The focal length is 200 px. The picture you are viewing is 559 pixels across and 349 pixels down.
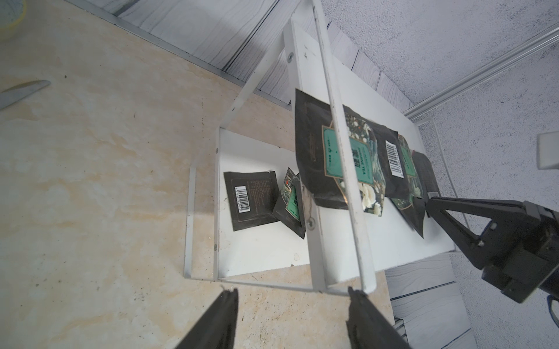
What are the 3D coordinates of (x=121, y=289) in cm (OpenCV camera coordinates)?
(-25.0, 14.8, 29.5)

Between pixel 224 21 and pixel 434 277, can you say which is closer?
pixel 224 21

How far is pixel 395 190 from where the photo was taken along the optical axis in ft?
0.58

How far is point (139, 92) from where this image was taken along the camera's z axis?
0.39m

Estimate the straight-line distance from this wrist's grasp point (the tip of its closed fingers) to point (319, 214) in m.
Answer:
0.05

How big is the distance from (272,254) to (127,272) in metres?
0.23

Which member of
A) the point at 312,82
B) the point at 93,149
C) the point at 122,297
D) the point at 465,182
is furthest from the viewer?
the point at 465,182

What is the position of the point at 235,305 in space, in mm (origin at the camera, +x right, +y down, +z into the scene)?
(-23, 50, 87)

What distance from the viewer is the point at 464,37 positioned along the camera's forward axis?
523 millimetres

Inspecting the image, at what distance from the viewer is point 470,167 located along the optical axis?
2.114ft

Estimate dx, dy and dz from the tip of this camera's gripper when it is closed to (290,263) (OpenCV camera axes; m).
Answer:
(0.007, 0.065, 0.210)

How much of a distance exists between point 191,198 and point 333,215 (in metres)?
0.34

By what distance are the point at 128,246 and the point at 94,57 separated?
1.067 ft

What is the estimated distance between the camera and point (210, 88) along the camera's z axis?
0.49 m

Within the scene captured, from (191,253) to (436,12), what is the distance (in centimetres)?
73.8

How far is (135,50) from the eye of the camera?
40.1 centimetres

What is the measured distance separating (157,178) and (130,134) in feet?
0.29

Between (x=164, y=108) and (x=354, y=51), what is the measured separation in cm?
49.9

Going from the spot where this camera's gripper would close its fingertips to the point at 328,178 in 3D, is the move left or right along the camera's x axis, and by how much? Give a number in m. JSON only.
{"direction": "right", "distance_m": 0.028}

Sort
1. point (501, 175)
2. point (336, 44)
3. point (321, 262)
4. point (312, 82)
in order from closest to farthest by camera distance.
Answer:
point (321, 262) < point (312, 82) < point (336, 44) < point (501, 175)

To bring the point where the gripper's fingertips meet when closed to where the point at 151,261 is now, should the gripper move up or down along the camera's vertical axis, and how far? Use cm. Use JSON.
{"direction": "down", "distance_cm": 6.9}

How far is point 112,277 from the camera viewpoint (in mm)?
293

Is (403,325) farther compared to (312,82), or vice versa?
(403,325)

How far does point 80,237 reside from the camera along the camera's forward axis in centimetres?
28.4

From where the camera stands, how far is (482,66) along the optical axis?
61.1 centimetres

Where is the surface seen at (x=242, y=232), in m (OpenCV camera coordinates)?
(-0.060, 0.062, 0.270)

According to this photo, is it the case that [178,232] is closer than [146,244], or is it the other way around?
[146,244]
